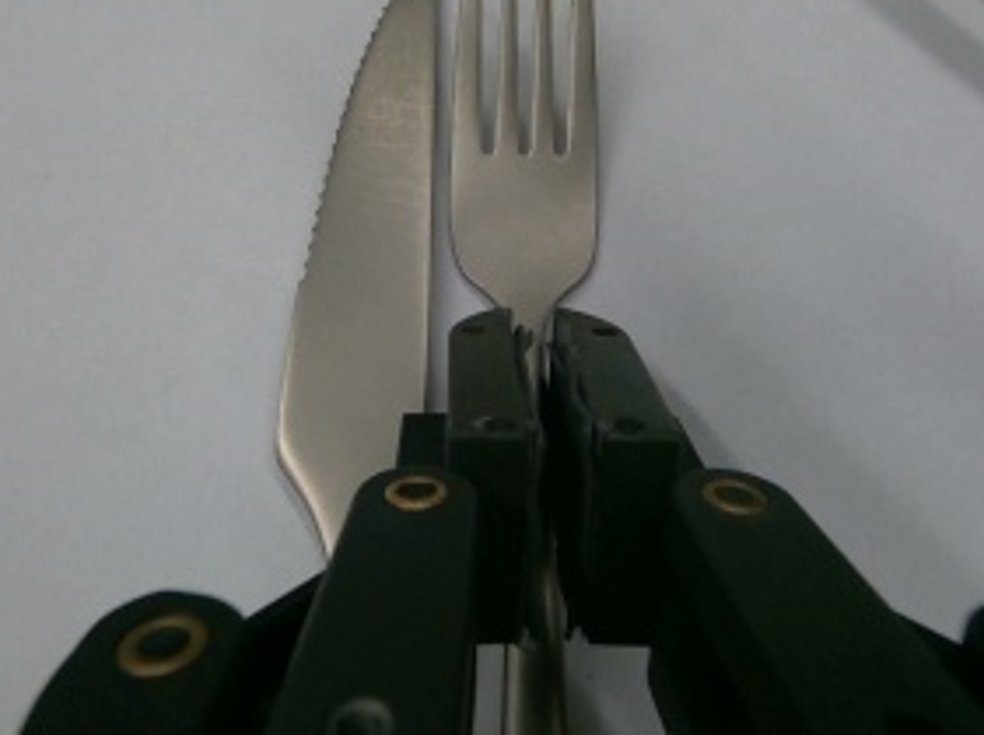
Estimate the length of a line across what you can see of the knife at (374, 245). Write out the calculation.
Real size ~ 1.8 cm
Edges: (314, 238), (429, 252)
Apparent size = sqrt((429 - 314)**2 + (252 - 238)**2) = 116 px
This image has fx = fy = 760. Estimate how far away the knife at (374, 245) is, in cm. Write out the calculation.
Distance from the camera = focal length * real size / apparent size = 760 * 1.8 / 116 = 11.8 cm
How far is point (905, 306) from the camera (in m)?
0.113
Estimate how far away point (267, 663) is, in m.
0.060
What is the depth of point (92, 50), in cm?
13.4
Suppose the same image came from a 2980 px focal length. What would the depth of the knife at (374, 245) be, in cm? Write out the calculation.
Distance from the camera = focal length * real size / apparent size = 2980 * 1.8 / 116 = 46.2 cm
